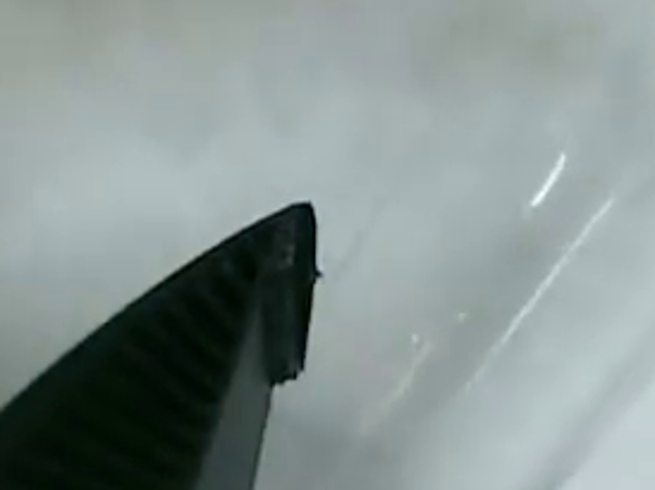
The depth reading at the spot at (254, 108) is 7 inches.
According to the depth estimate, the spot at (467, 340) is 7 inches from the camera.
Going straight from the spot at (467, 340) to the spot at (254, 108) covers 2 inches.
